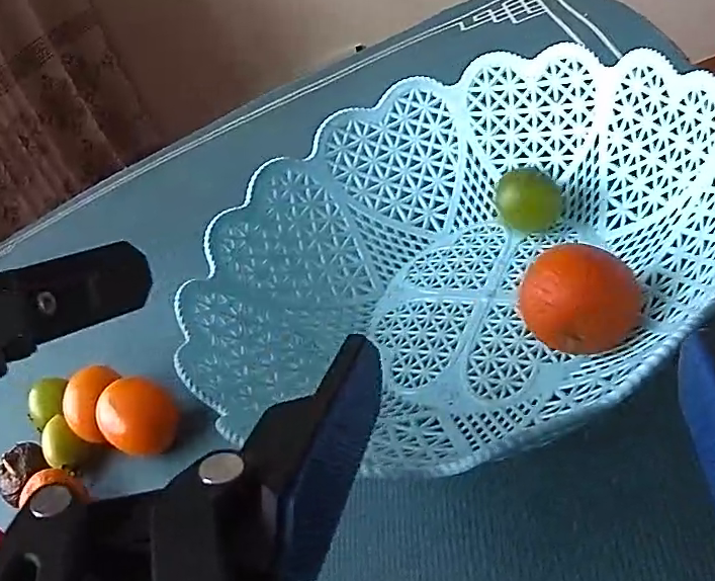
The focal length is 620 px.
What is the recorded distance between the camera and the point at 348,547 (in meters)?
0.203

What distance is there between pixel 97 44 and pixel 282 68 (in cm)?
49.6

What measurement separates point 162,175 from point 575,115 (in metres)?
0.421

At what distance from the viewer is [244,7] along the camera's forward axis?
4.650 ft

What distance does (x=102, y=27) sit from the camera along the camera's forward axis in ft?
4.721

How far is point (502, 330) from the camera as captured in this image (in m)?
0.228

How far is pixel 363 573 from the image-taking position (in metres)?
0.192

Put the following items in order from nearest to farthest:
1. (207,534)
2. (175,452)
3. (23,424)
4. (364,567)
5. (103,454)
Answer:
1. (207,534)
2. (364,567)
3. (175,452)
4. (103,454)
5. (23,424)

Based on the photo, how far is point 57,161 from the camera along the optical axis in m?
1.132

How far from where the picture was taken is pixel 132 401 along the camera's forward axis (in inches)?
10.88

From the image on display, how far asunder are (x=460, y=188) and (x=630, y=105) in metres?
0.091

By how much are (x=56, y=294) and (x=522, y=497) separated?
144 mm

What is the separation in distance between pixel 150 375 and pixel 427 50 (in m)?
0.338

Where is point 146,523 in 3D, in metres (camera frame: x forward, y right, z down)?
(0.081, -0.031, 0.033)

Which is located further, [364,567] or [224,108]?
[224,108]

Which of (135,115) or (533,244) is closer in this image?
(533,244)

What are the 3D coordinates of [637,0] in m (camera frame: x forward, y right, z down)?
(1.354, 0.700, -0.745)

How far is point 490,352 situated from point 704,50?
164.2 cm

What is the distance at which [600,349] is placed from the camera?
186 millimetres

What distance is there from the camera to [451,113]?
11.58 inches

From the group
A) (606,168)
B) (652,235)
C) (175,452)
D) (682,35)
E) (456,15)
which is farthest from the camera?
(682,35)

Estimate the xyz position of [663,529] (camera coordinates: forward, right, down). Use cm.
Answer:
(15.0, 8.0, 7.1)
